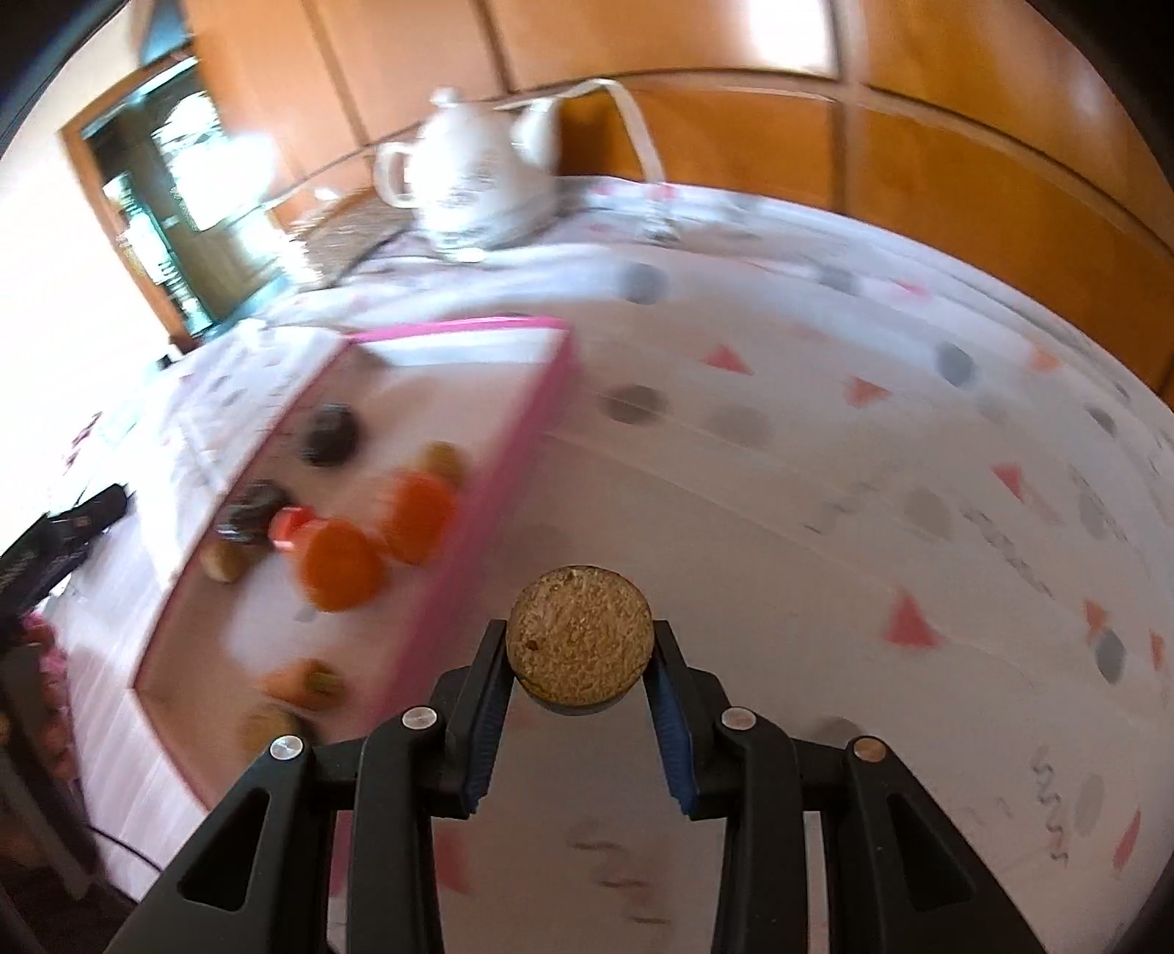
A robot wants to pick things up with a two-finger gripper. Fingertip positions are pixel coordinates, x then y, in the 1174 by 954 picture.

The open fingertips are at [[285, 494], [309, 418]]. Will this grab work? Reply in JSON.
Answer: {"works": false, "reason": "misses"}

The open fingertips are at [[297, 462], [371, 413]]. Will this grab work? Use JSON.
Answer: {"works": true}

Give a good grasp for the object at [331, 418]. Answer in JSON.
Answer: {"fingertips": [[296, 475], [373, 409]]}

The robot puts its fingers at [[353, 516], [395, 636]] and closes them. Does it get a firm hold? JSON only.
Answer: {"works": true}

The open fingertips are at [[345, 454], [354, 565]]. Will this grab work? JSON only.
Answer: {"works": false, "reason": "finger_hits_object"}

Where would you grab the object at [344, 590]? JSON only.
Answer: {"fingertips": [[340, 517], [389, 654]]}

